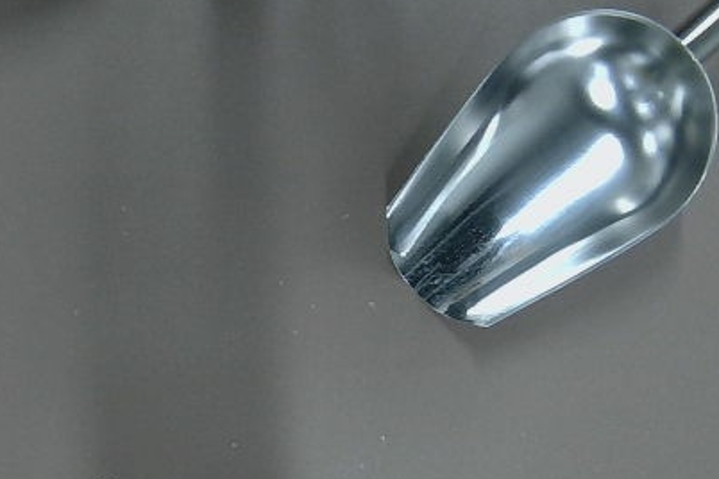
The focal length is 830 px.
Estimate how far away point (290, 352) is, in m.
0.391
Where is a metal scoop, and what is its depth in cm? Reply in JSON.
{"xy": [578, 147], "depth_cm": 36.2}
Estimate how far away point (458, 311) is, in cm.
37.3
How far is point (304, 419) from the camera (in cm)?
39.2
